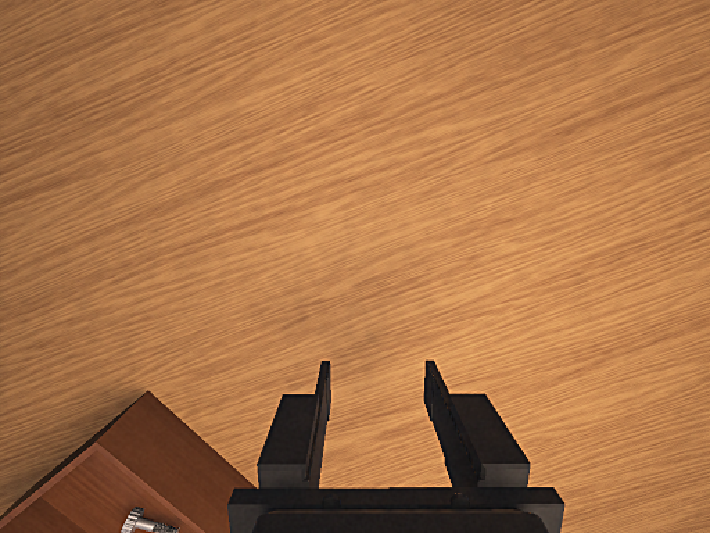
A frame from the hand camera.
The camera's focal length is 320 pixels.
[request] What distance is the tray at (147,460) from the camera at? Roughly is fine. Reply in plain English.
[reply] Somewhere near 18 cm.
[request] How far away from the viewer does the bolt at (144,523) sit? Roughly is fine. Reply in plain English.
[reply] 21 cm from the camera.
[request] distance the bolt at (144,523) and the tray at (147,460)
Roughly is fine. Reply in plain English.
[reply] It's about 8 cm.
